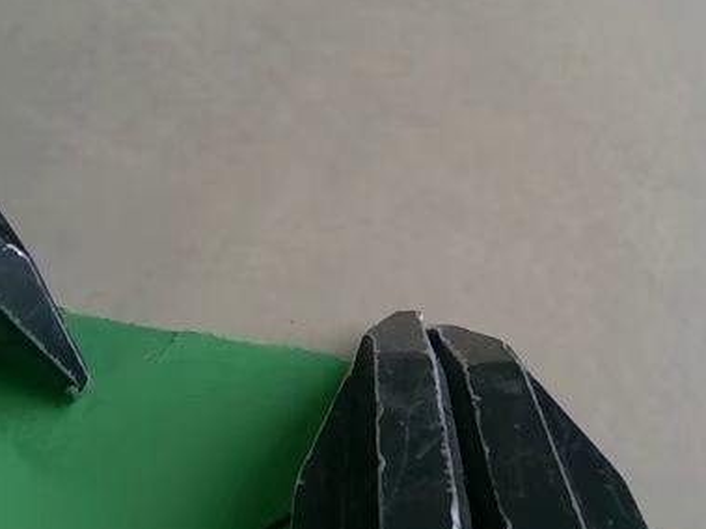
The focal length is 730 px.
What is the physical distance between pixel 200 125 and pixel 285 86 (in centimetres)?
1.7

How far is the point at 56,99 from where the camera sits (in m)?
0.132

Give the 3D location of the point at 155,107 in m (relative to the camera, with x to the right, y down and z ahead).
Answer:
(-0.035, -0.028, 0.130)

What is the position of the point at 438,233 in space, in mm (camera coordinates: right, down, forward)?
(13, -5, 114)

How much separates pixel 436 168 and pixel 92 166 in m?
0.058

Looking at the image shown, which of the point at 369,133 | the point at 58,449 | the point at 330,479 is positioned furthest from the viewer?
the point at 369,133

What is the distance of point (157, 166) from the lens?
12.3 centimetres

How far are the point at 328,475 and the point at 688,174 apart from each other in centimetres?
8.3

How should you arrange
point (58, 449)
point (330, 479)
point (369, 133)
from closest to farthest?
point (330, 479) < point (58, 449) < point (369, 133)

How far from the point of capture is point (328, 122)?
0.127 m

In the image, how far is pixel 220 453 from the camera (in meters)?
0.094

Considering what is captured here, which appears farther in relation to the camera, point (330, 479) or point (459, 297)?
point (459, 297)

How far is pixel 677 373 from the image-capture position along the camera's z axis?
9.9cm

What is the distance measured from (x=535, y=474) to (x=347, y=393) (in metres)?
0.022

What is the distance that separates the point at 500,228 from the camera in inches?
4.47

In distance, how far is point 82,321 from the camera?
10.6 cm

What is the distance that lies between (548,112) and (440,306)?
1.71 inches

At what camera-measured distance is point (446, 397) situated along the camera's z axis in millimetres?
75

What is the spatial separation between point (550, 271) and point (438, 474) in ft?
0.177

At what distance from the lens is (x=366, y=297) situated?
0.108 m

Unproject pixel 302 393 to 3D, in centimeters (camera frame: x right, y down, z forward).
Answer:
(-0.7, 1.7, 9.9)

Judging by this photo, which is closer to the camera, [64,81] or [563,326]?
[563,326]

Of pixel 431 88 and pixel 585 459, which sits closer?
pixel 585 459
